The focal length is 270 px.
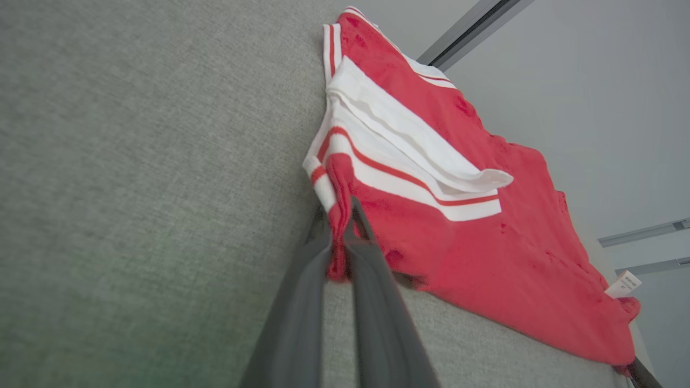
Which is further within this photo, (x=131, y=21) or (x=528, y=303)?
(x=528, y=303)

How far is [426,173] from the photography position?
0.548ft

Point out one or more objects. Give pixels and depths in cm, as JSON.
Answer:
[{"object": "garment", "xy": [485, 253], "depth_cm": 18.1}]

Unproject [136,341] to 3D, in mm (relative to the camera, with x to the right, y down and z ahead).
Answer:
(-60, 45, 73)

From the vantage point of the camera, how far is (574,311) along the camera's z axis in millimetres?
221

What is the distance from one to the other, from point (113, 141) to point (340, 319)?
0.354 feet

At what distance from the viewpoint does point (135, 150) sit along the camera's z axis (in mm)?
92

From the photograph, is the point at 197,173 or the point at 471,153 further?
the point at 471,153

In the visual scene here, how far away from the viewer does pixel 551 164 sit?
2.449ft

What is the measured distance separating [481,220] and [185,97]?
196 mm

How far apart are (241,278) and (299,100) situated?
0.099m

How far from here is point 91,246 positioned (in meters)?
0.076

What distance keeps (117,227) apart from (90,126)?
0.038m

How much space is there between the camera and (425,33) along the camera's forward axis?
529 mm

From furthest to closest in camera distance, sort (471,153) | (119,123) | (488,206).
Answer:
(471,153) > (488,206) > (119,123)

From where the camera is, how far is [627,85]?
0.538m

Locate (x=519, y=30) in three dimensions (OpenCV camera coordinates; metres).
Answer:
(0.343, -0.304, 0.503)

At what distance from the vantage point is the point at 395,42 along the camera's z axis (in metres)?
0.552
